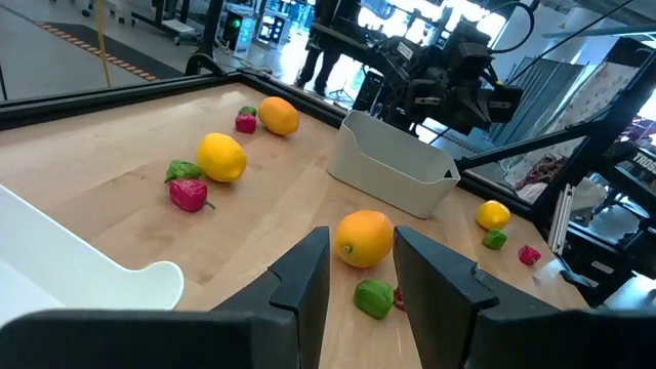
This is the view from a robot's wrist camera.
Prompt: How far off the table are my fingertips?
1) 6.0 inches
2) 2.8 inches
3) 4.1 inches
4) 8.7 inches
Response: 1

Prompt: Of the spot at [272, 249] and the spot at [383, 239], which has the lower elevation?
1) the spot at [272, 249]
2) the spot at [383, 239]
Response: 1

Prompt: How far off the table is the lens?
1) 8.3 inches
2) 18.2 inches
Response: 1

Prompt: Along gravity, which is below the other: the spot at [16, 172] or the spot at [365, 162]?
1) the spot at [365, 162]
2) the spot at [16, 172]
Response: 2

